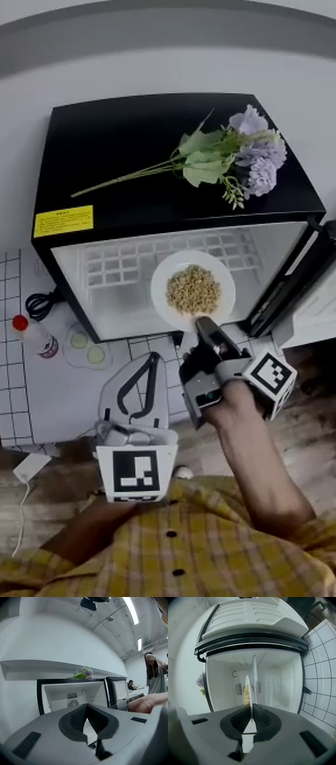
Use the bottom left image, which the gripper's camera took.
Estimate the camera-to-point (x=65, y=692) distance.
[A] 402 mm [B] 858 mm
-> A
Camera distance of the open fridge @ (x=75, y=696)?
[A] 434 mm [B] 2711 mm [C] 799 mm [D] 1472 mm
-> A
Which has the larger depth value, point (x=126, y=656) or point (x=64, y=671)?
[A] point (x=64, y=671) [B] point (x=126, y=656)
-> B
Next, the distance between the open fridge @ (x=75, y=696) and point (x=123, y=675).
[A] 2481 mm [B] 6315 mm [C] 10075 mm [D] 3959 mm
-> A
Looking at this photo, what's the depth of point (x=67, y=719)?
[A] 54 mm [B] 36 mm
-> A
